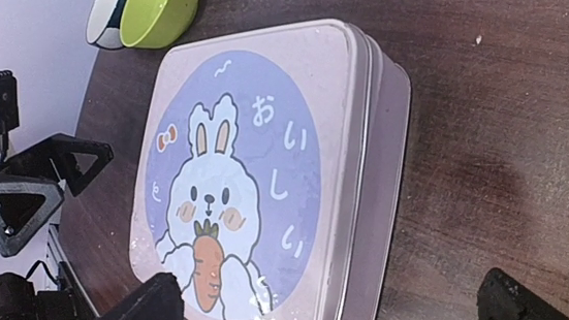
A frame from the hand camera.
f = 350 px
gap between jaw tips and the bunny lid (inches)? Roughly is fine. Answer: 4 inches
